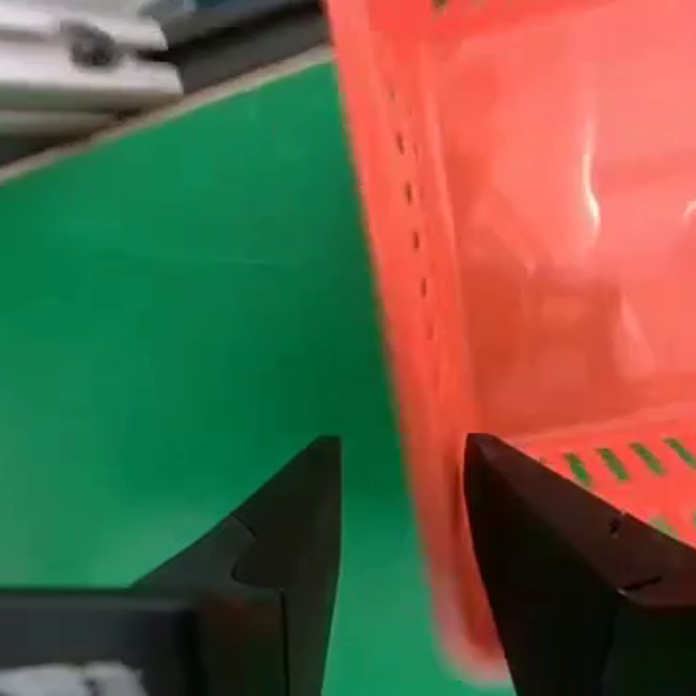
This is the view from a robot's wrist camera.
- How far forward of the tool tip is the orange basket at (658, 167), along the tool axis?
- About 5.2cm.
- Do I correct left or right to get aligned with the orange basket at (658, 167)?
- That's right.
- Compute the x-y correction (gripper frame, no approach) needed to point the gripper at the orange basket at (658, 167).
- Move the gripper 6.2cm right and 4.5cm up.
